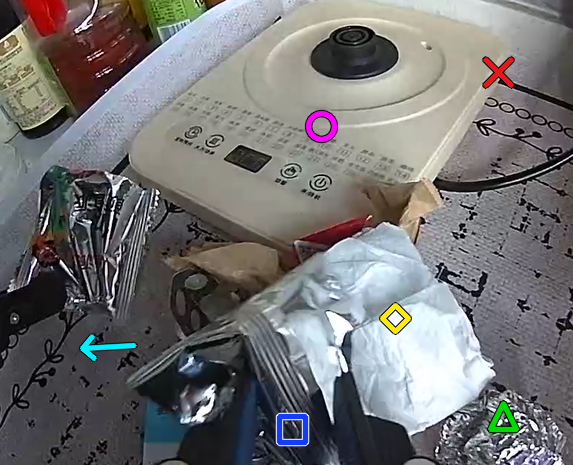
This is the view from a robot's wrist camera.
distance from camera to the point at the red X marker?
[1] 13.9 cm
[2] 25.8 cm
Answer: 2
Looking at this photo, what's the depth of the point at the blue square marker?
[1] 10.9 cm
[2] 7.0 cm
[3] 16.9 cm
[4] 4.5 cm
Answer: 1
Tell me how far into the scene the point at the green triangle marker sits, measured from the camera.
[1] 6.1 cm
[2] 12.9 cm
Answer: 2
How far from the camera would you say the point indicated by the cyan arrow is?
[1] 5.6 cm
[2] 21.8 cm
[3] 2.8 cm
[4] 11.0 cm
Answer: 2
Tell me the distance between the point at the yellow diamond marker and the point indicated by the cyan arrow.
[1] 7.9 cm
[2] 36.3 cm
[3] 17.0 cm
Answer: 3
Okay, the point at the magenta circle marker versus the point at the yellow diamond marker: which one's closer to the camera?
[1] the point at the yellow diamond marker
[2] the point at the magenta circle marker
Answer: 1
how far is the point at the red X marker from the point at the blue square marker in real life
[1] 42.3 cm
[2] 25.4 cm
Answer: 2
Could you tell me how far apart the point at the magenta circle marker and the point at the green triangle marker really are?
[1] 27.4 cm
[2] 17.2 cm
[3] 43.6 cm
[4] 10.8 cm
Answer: 2
